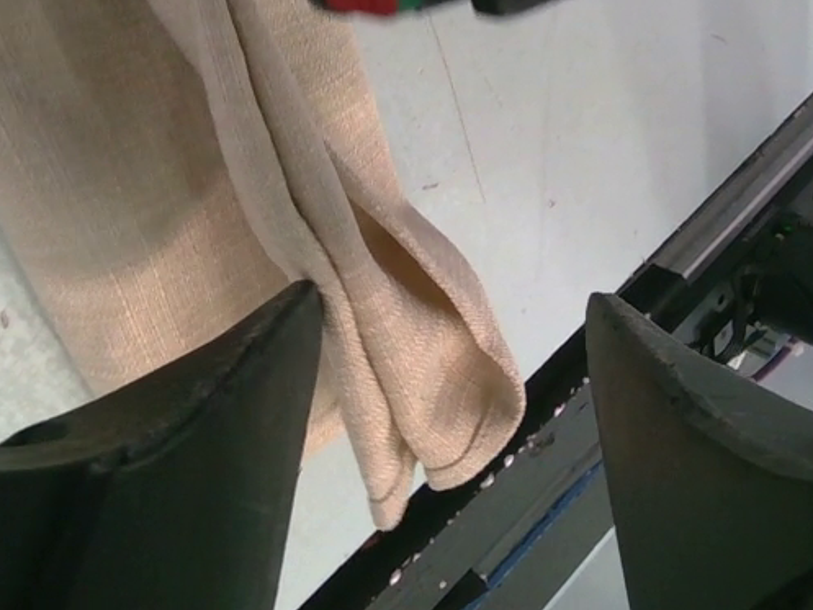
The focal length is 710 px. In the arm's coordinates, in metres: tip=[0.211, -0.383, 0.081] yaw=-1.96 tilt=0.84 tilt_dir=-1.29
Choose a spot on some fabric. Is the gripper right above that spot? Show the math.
Fabric: at (144, 80)
Spot straight below the gripper: (398, 276)
Offset right in the image: about -0.035 m
Offset up in the image: about 0.043 m
Image right, in the arm's axes = (cos(yaw), sin(yaw)) = (cos(-1.96), sin(-1.96)) = (-0.379, -0.925)
Image up, in the arm's axes = (-sin(yaw), cos(yaw)) = (0.925, -0.379)
Move = offset right * image right + offset up * image up = -0.035 * (-0.379, -0.925) + 0.043 * (0.925, -0.379) = (0.053, 0.016) m
Goal = tip + move = (0.211, -0.383) + (0.053, 0.016) = (0.264, -0.367) m
Length of the move = sqrt(0.053^2 + 0.016^2) = 0.055 m
Lined up (within 0.02 m)? 0.055 >= 0.02, so no
